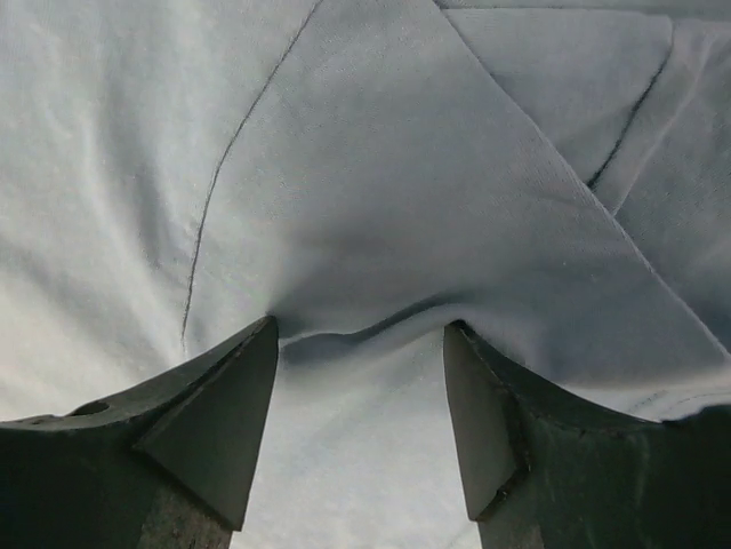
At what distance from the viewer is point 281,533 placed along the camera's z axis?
22.3 centimetres

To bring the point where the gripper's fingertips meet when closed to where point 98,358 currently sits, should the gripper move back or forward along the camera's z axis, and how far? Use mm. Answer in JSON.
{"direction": "forward", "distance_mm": 24}

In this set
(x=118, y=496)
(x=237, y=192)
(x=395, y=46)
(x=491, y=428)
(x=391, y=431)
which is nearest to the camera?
(x=118, y=496)

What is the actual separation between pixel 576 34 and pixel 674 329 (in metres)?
0.091

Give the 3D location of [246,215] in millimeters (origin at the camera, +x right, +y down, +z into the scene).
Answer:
(-39, -17, 136)

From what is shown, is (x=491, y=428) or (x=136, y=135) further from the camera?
(x=136, y=135)

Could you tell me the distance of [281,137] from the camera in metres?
0.124

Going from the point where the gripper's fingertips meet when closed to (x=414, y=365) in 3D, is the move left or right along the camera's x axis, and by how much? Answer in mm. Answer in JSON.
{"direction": "right", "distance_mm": 19}

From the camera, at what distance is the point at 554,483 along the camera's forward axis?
0.057 metres

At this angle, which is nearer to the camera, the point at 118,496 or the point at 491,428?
the point at 118,496

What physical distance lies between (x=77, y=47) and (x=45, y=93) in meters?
0.018

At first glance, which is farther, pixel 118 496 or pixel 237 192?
pixel 237 192

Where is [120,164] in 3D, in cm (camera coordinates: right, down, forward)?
(-7.6, -3.2, 13.2)

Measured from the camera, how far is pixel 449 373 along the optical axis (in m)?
0.133

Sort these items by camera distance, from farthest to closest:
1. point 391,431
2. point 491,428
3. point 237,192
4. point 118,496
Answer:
point 391,431, point 237,192, point 491,428, point 118,496

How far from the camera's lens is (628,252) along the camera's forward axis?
127mm

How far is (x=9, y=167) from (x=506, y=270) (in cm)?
15.4

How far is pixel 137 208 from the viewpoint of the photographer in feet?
0.457

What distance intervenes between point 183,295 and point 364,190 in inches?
3.01

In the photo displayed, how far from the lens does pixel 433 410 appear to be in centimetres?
16.8

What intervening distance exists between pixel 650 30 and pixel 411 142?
0.061 metres

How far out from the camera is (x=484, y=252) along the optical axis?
13.0 centimetres

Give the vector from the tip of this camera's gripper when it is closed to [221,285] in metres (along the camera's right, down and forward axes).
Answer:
(-0.046, -0.014, 0.001)

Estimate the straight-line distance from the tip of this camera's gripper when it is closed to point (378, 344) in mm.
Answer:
9

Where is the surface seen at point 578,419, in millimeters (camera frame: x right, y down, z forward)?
(31, 22, 68)

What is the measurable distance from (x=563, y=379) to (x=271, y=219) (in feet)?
0.352

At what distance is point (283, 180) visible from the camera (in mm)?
128
